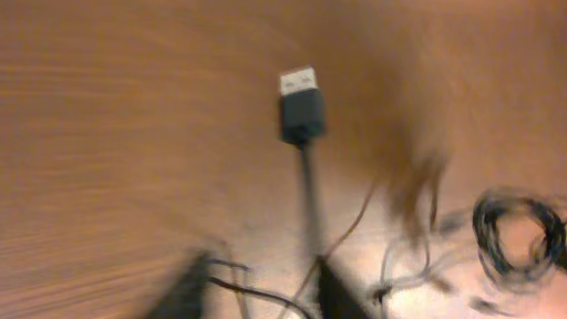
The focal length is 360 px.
### Which lies at the greater depth: the point at x=279, y=133 or the point at x=547, y=50?
point at x=547, y=50

### Along the viewing direction, how far away is the point at x=250, y=78 (centimeters)? Just the number.
33.7

### Tell me the depth offset from the point at x=12, y=206 to the point at x=282, y=134. Answer in centimeters. Just the number.
9.5

### How far from the camera would you say the point at x=511, y=96 is (centimeters)? Just the number.
50.7

### What's the depth of the point at x=447, y=54 in this frame (centimeters)? Just the number.
45.0

### Next, the distance between the point at x=447, y=54 and the point at x=547, y=50. Answer in centimeters. Just the number.
21.1

